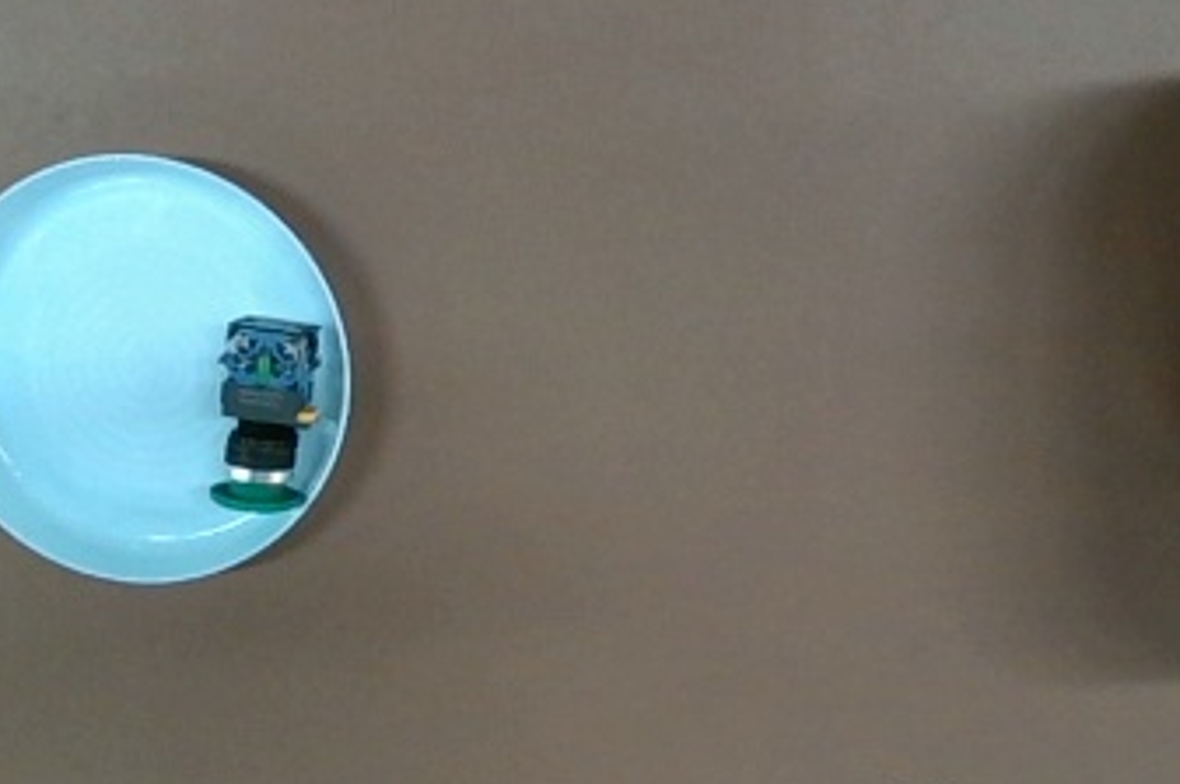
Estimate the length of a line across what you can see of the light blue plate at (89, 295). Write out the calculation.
Real size ≈ 18.3 cm
Edge pixels: (136, 155), (136, 579)
Size in pixels = 579 - 155 = 424 px
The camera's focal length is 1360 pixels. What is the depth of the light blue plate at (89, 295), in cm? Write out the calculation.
Depth = focal length · real size / size in pixels = 1360 · 18.3 / 424 = 58.7 cm
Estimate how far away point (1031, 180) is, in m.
0.553
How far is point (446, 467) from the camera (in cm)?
58.7
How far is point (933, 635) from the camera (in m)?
0.584
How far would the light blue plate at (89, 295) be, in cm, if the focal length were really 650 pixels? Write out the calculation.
Depth = focal length · real size / size in pixels = 650 · 18.3 / 424 = 28.1 cm
